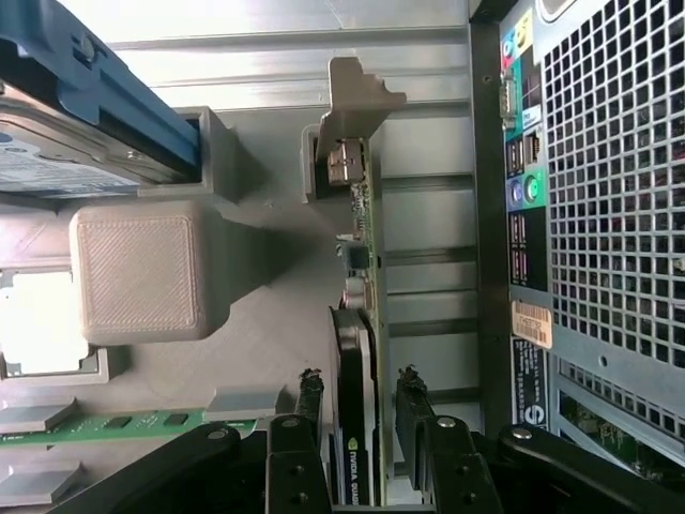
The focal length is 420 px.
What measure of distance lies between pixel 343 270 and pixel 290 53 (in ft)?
0.394

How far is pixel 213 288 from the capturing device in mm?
87

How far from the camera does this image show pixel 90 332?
0.276ft

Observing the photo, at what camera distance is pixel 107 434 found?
7.89 inches

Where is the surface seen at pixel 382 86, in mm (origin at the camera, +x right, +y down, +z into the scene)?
(10, -43, 103)

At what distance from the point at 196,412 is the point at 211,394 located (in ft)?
0.039

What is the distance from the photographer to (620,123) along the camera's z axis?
5.13 inches

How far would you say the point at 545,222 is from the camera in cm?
17.8

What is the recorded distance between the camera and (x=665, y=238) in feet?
0.379

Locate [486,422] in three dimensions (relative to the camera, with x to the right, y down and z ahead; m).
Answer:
(0.077, 0.085, 0.223)

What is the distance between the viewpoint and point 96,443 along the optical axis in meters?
0.224

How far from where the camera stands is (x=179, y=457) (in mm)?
87

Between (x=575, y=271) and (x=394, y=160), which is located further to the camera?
(x=394, y=160)

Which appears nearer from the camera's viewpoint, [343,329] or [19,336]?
[343,329]

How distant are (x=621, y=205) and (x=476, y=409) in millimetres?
144

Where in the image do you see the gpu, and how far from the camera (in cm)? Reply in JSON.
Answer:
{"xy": [355, 365], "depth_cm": 15.0}

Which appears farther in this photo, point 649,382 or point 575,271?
point 575,271
